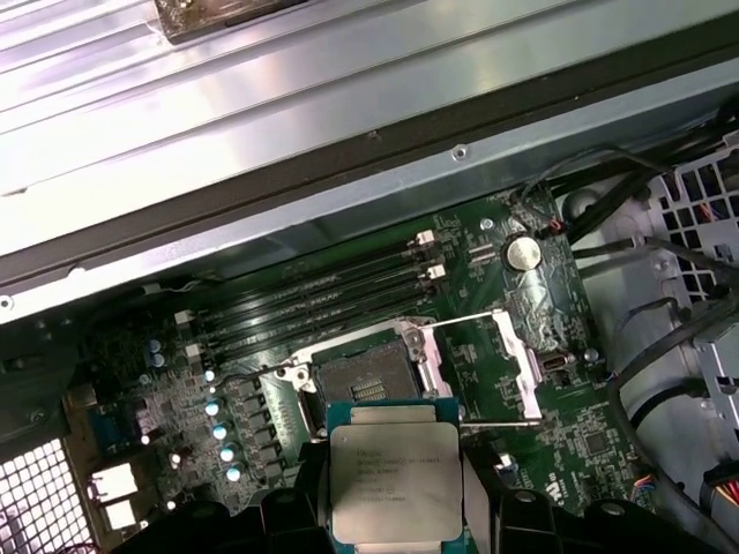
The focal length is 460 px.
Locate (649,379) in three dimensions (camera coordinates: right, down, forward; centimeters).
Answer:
(17.7, 6.1, 28.6)

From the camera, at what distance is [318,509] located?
11.0 centimetres

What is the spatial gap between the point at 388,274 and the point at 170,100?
0.621 feet

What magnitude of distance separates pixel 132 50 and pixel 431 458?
323 mm

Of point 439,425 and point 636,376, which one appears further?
point 636,376

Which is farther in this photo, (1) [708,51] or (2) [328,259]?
(2) [328,259]

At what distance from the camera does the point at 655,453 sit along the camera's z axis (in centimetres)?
28.6

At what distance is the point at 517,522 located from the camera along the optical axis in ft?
0.316

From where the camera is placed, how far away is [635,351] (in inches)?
11.27

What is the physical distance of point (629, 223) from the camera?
292mm

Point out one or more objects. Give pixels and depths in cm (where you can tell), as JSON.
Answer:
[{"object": "thin wire locking lever", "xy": [468, 320]}, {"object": "coin battery", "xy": [525, 253], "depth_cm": 27.2}, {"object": "cpu cover", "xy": [521, 367], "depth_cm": 22.7}]

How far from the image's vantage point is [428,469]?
0.466ft

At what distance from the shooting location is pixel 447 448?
0.469ft

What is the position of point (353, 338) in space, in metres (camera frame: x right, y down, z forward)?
(-0.009, 0.034, 0.276)

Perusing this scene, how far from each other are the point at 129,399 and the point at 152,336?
0.042 m

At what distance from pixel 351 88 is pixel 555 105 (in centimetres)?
20.1

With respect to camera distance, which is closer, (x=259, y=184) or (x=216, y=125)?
(x=259, y=184)

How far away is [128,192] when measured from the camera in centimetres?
30.5
